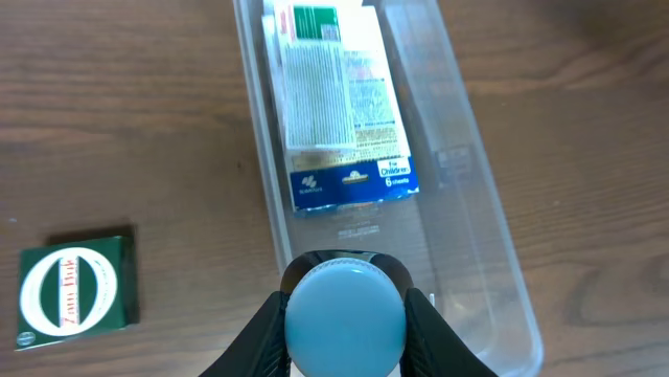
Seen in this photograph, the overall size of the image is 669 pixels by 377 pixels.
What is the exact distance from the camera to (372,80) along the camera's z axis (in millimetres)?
281

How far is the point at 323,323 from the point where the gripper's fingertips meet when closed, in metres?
0.018

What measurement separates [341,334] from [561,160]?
339 millimetres

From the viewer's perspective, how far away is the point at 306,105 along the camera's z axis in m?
0.238

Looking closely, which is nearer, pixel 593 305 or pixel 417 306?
pixel 417 306

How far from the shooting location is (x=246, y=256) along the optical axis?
26.6 cm

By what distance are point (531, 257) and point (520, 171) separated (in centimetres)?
8.0

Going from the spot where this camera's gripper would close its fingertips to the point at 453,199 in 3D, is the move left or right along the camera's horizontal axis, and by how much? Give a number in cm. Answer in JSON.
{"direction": "right", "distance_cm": 10.4}

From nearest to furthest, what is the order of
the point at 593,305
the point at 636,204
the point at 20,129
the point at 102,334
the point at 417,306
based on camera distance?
1. the point at 417,306
2. the point at 102,334
3. the point at 20,129
4. the point at 593,305
5. the point at 636,204

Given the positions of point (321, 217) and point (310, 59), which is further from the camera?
point (321, 217)

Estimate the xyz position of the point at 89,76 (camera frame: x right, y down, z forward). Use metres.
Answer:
(-0.207, -0.093, 0.280)

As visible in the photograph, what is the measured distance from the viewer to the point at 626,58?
372 millimetres

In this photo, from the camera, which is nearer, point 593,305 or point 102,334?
point 102,334

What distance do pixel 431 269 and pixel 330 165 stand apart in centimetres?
12.3

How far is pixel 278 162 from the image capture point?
287 millimetres

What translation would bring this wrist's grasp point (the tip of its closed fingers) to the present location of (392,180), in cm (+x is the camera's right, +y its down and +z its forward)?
(4.4, -4.0, 16.7)

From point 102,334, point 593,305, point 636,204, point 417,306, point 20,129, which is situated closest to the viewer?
point 417,306

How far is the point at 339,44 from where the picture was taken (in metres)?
0.254

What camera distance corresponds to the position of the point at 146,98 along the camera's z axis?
0.926 ft

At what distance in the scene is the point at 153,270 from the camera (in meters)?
0.254

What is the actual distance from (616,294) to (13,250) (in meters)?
0.495

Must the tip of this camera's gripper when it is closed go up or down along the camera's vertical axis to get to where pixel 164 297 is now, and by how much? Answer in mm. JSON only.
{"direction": "down", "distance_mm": 47}

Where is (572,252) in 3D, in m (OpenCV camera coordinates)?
(0.215, 0.058, 0.308)

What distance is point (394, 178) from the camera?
263 millimetres

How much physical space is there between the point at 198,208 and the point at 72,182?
9.7cm

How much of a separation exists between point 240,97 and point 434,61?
18.9 cm

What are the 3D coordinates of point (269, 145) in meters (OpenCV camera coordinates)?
(-0.058, -0.037, 0.289)
